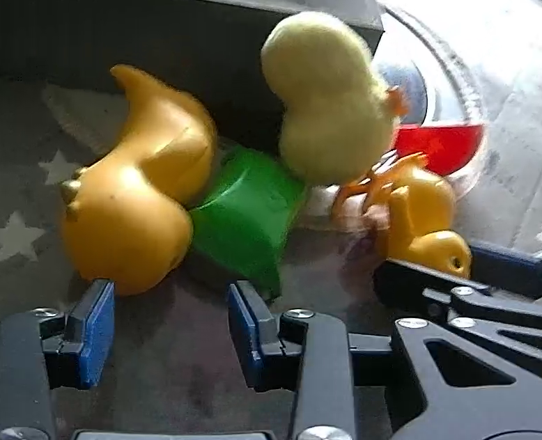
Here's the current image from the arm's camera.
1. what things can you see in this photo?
there are some yellow and orange rubber ducks, a green block, something red and rounded at the back, and black gripper fingers.
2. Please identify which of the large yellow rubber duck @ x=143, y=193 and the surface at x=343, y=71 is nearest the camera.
The large yellow rubber duck @ x=143, y=193
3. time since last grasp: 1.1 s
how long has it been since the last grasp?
it's been 1.1 s since the last grasp.
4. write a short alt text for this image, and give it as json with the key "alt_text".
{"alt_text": "toy ducks and a green block on a dark surface, seen past black gripper fingers"}
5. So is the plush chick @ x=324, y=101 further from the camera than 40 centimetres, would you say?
No
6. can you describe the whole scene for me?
a few yellow and orange toy ducks are bunched together on a dark surface around a shiny green block. black gripper parts reach in from the bottom and right edges. behind the toys there's a dark box-like edge and something red next to a pale round shape.
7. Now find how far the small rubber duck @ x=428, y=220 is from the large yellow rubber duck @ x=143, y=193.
12.4 centimetres
